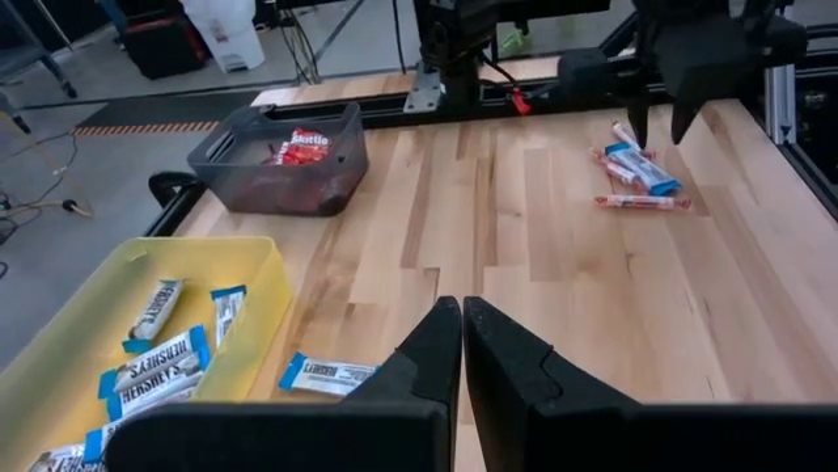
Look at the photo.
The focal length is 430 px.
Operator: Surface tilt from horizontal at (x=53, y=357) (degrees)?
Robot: 86
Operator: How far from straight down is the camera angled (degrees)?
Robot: 46
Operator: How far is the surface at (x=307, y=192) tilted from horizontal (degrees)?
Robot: 89
